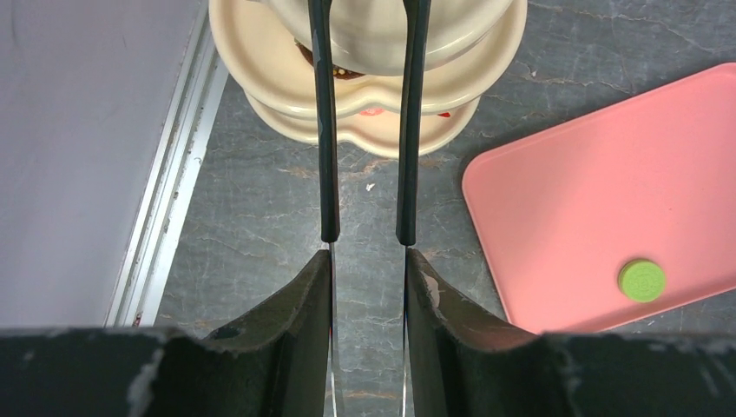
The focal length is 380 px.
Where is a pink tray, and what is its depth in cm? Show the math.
Position in the image: (604, 193)
Edges: (594, 113), (663, 310)
Apparent span = √((663 − 594)² + (310 − 113)²) = 209 px
Actual span ≈ 22.0 cm
Depth = focal length × actual span ÷ apparent span = 380 × 22.0 ÷ 209 = 40.0 cm
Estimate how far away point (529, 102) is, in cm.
38.7
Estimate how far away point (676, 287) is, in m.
0.393
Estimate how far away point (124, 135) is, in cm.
40.2
